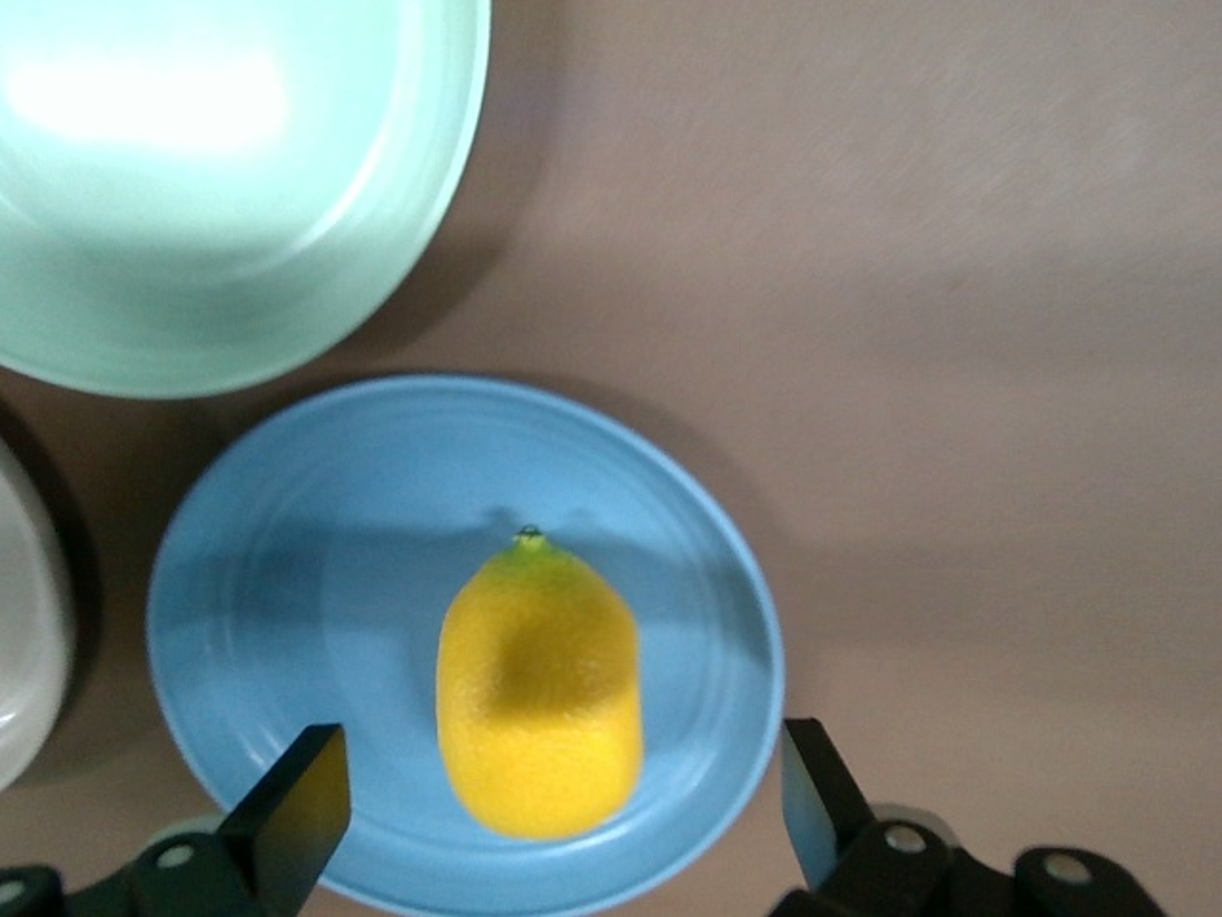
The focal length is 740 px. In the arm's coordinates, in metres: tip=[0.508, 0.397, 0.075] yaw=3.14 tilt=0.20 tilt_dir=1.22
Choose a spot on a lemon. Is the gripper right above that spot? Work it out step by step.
Lemon: pixel (541, 736)
Spot straight below the gripper: (575, 686)
Error right in the picture ≈ -0.008 m
Error up in the picture ≈ -0.011 m
Picture right, in the arm's axes = (cos(yaw), sin(yaw)) = (cos(3.14), sin(3.14)) = (-1.000, 0.002)
Picture up, in the arm's axes = (-sin(yaw), cos(yaw)) = (-0.002, -1.000)
Move = error right × picture right + error up × picture up = -0.008 × (-1.000, 0.002) + (-0.011) × (-0.002, -1.000) = (0.008, 0.011) m
Goal = tip + move = (0.508, 0.397) + (0.008, 0.011) = (0.516, 0.408) m
Length of the move = √(0.008² + 0.011²) = 0.014 m
Lined up (within 0.02 m)? 0.014 < 0.02, so yes
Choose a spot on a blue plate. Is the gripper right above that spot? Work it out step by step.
Blue plate: pixel (316, 558)
Spot straight below the gripper: (575, 686)
Error right in the picture ≈ -0.086 m
Error up in the picture ≈ 0.010 m
Picture right, in the arm's axes = (cos(yaw), sin(yaw)) = (cos(3.14), sin(3.14)) = (-1.000, 0.002)
Picture up, in the arm's axes = (-sin(yaw), cos(yaw)) = (-0.002, -1.000)
Move = error right × picture right + error up × picture up = -0.086 × (-1.000, 0.002) + 0.010 × (-0.002, -1.000) = (0.086, -0.010) m
Goal = tip + move = (0.508, 0.397) + (0.086, -0.010) = (0.594, 0.387) m
Length of the move = √(0.086² + (-0.010)²) = 0.087 m
Lined up (within 0.02 m)? 0.087 ≥ 0.02, so no
